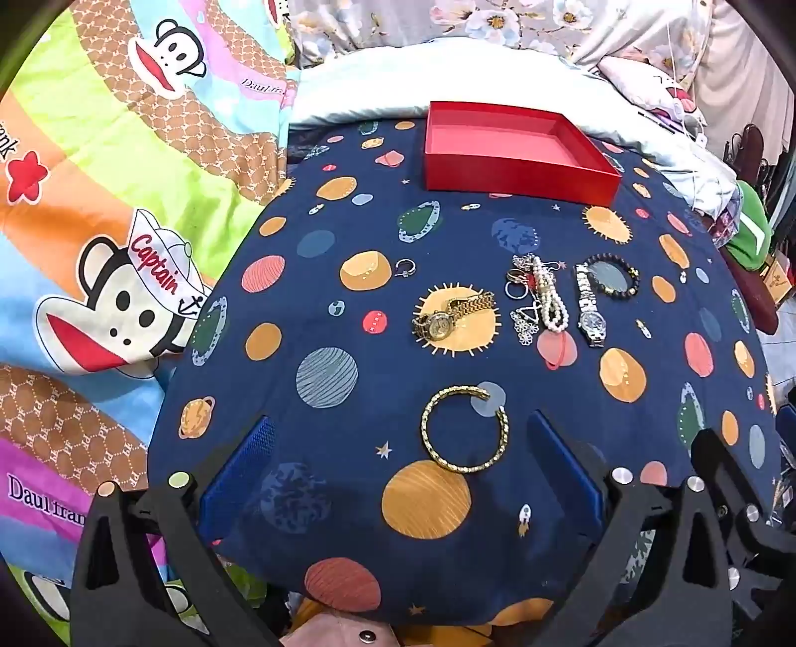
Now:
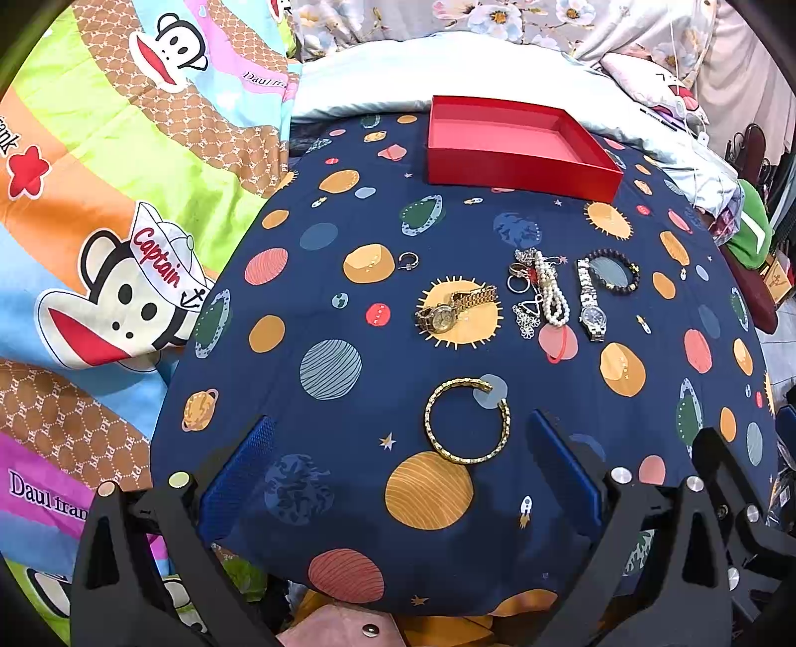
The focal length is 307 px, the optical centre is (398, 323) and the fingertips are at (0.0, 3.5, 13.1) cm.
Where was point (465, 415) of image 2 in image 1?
[463, 424]
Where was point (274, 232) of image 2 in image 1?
[271, 239]
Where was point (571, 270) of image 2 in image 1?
[570, 276]
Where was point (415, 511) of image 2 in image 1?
[412, 520]
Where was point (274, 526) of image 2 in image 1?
[272, 534]
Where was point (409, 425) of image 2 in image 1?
[405, 433]
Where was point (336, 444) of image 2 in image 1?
[333, 452]
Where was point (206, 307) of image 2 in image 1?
[203, 314]
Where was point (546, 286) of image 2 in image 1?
[544, 292]
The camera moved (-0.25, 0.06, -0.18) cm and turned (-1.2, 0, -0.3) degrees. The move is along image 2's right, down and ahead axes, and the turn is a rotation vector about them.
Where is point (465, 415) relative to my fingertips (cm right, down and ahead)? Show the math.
Same point in image 1: (463, 424)
Lens distortion: small
Without the rotation = (463, 424) rotated by (1.2, 0, 0.3) degrees = (462, 417)
Shift in x = 462 − 465 = -3 px, too small to triangulate
Depth ≈ 19.6 cm
Right of the camera ≈ 4.5 cm
Down from the camera ≈ 6.2 cm
From the fingertips = (right, down, depth) − fingertips = (4.5, 6.2, 19.6) − (0.0, 3.5, 13.1) = (4.5, 2.7, 6.5) cm
Between the fingers? no
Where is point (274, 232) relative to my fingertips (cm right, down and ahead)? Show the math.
Same point in image 1: (271, 239)
Lens distortion: small
Without the rotation = (271, 239) rotated by (1.2, 0, 0.3) degrees = (271, 231)
Shift in x = 271 − 274 = -3 px, too small to triangulate
Depth ≈ 31.6 cm
Right of the camera ≈ -14.0 cm
Down from the camera ≈ -10.3 cm
From the fingertips = (right, down, depth) − fingertips = (-14.0, -10.3, 31.6) − (0.0, 3.5, 13.1) = (-14.0, -13.8, 18.5) cm
Between the fingers? no
